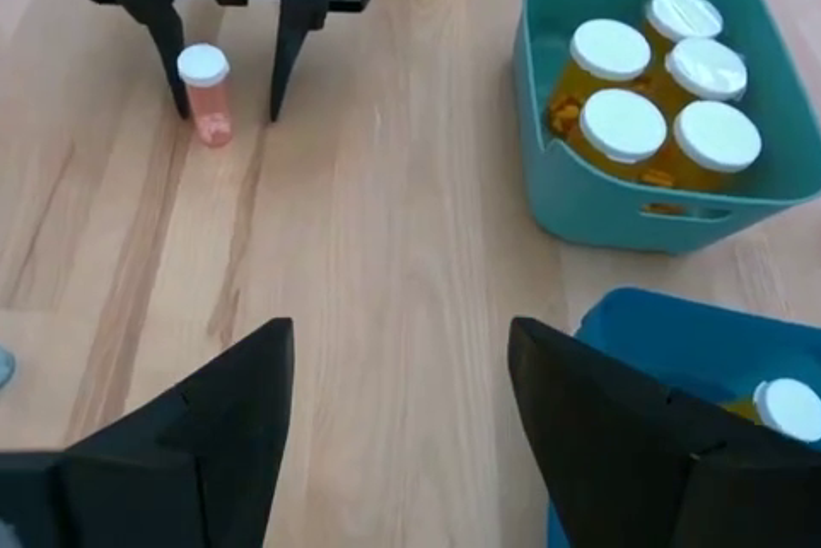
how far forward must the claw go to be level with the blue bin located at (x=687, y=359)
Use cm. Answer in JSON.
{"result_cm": 15.2}
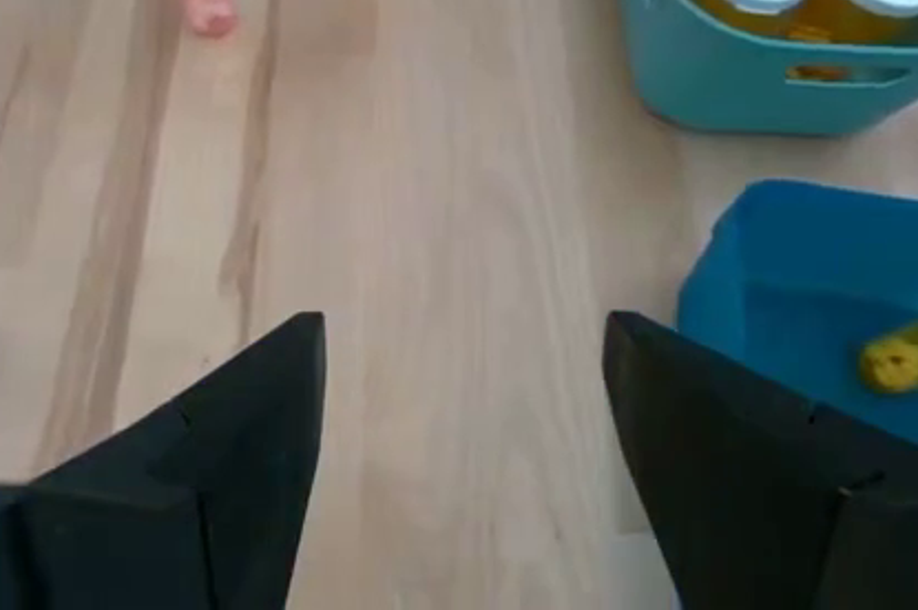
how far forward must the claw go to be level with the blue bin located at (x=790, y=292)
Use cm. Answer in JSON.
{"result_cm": 16.8}
